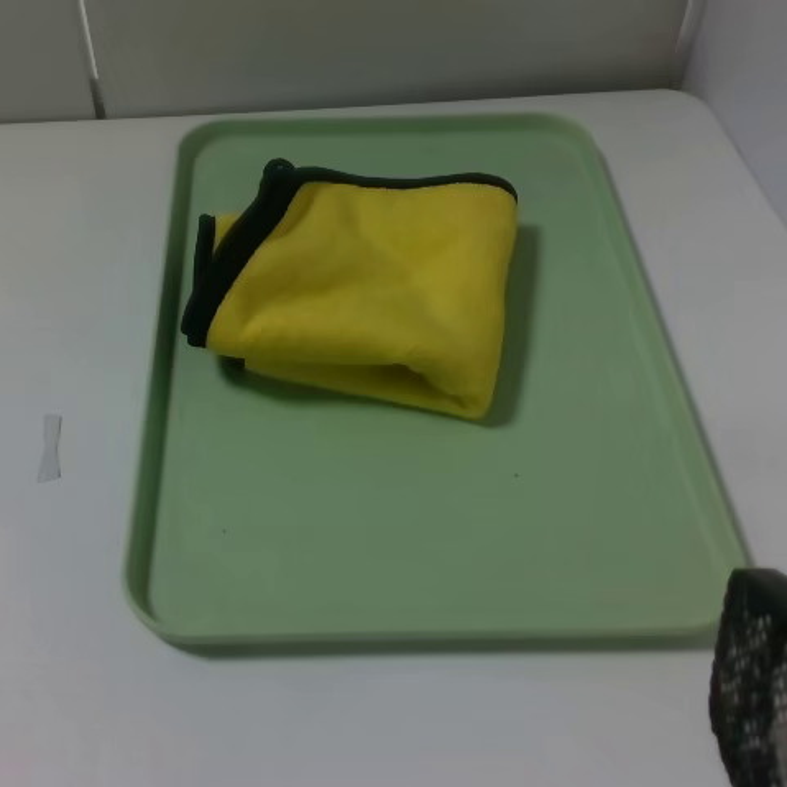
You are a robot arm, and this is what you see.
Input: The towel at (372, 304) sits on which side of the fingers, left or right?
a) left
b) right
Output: b
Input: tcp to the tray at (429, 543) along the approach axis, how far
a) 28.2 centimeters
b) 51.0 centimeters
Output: a
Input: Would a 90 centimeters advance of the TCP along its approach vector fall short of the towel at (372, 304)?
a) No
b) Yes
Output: a
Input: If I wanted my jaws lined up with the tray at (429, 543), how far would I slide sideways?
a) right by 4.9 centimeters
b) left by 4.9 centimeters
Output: a
